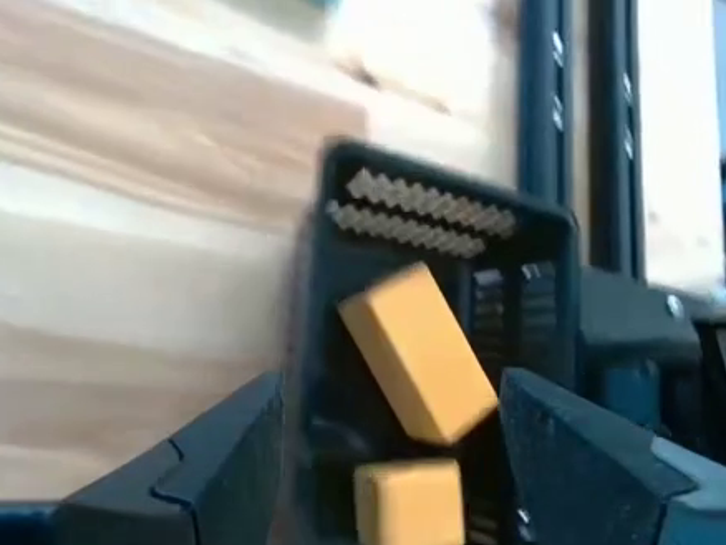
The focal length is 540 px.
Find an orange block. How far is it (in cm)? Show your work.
Position in the image: (398, 317)
Edges: (380, 283), (463, 436)
Size in the image = √((463 - 380)² + (436 - 283)²) = 174 px
Actual size ≈ 6.6 cm
Distance from the camera = focal length × actual size / size in the image = 540 × 6.6 / 174 = 20.5 cm
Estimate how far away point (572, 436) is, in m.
0.078
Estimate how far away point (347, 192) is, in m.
0.193
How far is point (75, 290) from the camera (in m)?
0.181
